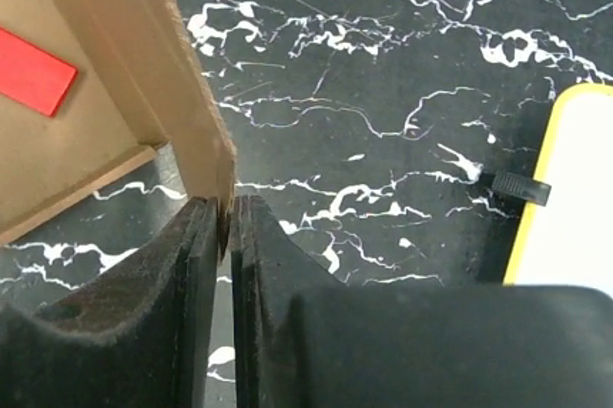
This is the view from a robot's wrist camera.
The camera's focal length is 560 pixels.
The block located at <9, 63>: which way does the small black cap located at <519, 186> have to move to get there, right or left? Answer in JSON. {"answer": "left"}
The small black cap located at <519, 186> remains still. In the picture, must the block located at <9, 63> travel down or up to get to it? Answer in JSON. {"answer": "down"}
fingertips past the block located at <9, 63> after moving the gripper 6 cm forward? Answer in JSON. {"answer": false}
